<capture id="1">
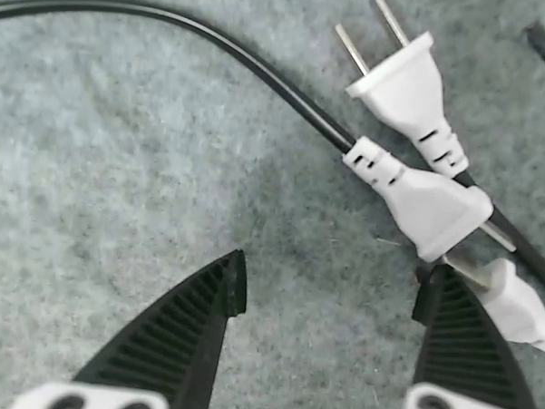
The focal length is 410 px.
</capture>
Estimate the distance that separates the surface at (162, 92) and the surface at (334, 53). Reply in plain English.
Straight line: 5.2 centimetres.
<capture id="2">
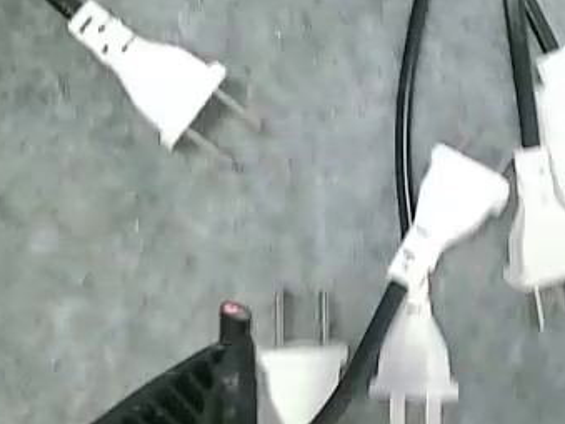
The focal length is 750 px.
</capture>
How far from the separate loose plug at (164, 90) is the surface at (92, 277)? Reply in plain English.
Close to 5.6 centimetres.
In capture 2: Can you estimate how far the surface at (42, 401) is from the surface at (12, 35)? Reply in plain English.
Estimated: 10.0 centimetres.
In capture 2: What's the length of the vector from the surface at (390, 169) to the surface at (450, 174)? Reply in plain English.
Just about 1.9 centimetres.
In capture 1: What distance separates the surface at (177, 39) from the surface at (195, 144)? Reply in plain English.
Roughly 3.1 centimetres in a straight line.
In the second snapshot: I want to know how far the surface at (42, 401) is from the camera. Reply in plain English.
Estimated at 20.7 centimetres.
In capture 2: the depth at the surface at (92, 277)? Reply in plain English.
Somewhere near 21.1 centimetres.
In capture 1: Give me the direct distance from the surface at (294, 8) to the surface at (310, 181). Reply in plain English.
It's about 5.1 centimetres.
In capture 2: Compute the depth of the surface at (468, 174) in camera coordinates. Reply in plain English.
Close to 24.0 centimetres.
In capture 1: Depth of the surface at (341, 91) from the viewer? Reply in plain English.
The depth is 12.3 centimetres.
